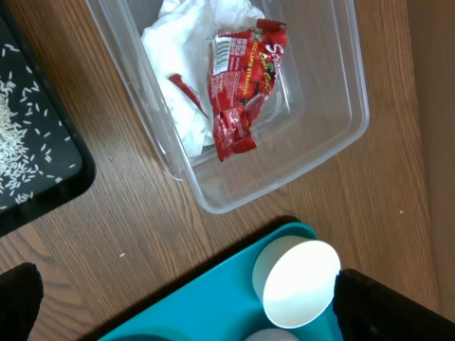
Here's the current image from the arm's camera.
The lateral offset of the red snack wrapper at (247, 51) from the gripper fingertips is 5.2 cm to the right.
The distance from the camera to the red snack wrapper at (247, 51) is 27.1 cm.
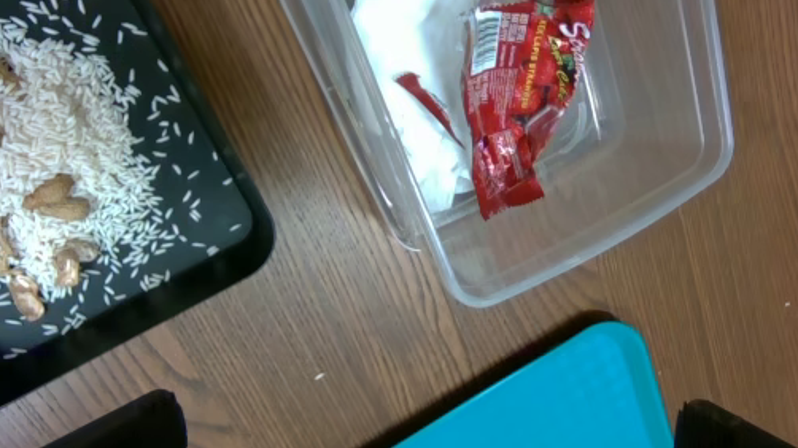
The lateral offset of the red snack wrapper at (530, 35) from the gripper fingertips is 5.1 cm to the right.
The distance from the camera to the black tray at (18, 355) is 27.4 cm.
